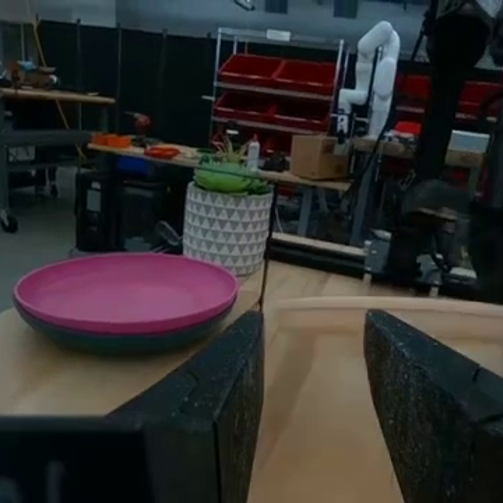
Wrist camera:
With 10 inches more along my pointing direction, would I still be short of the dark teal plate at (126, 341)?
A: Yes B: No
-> B
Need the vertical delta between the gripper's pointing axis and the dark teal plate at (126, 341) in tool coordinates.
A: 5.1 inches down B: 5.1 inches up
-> A
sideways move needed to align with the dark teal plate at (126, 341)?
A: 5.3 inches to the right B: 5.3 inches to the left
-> B
